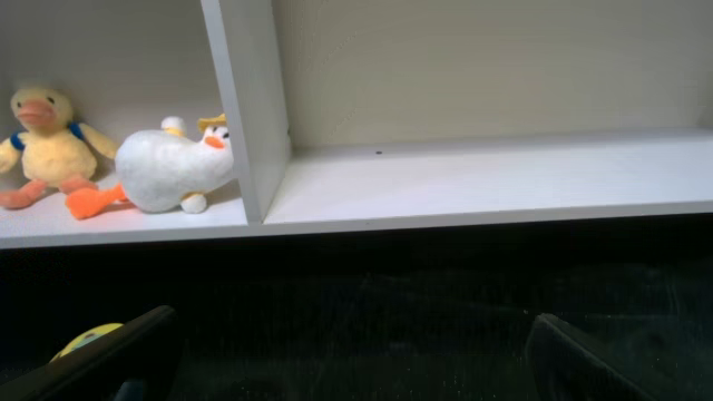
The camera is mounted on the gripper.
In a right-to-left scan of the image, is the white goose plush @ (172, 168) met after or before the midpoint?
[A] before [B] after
B

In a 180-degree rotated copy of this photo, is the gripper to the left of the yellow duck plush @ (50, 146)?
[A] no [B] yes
B

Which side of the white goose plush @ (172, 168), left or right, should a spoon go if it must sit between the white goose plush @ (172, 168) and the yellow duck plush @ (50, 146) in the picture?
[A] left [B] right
A

